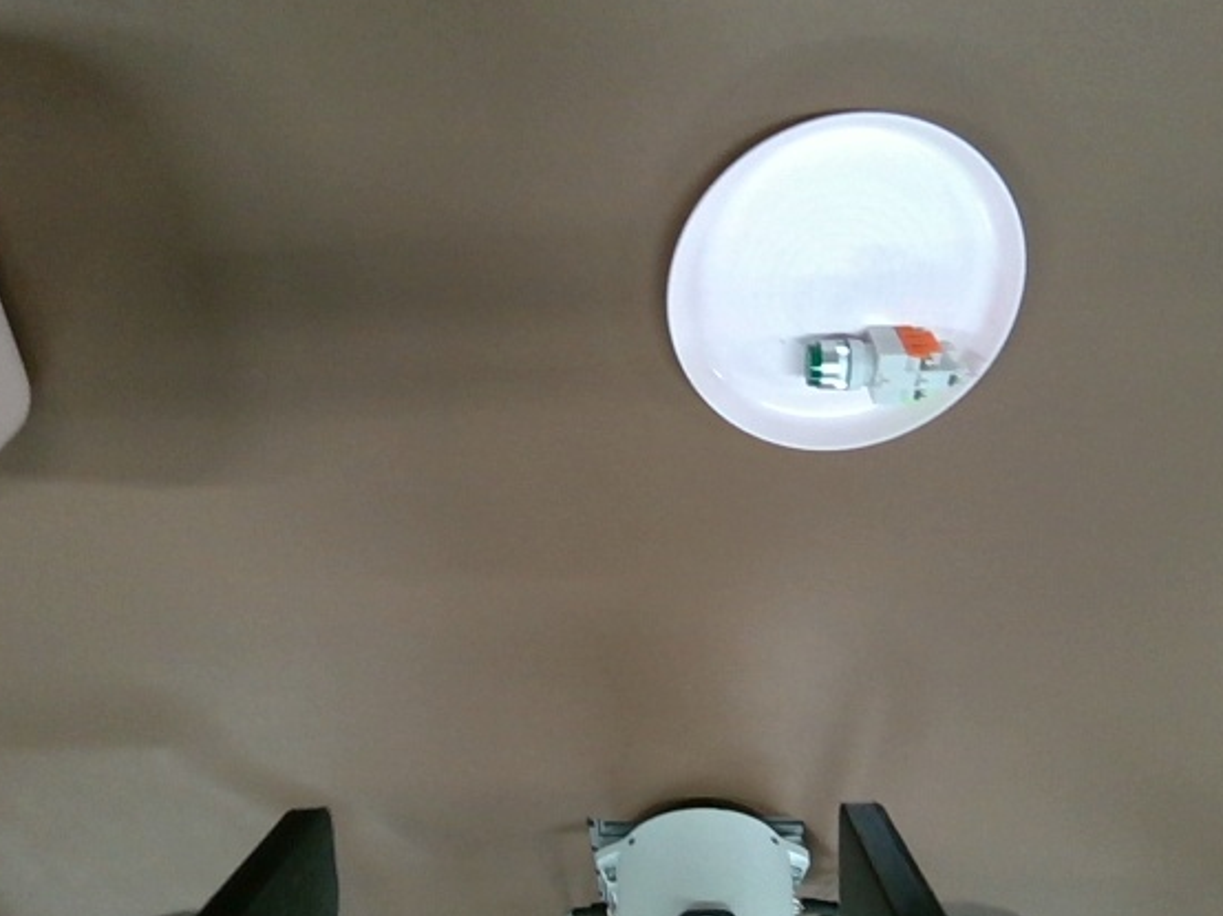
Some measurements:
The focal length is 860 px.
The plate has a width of 186 mm.
